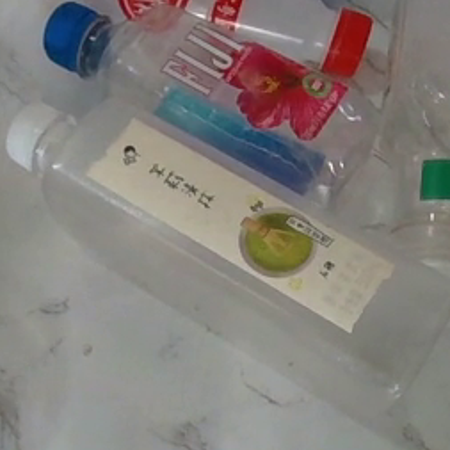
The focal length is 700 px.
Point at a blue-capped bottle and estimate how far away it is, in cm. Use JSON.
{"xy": [280, 116], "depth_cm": 29.4}
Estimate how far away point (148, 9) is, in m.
0.329
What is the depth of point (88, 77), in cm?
34.4
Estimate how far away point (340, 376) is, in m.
0.273
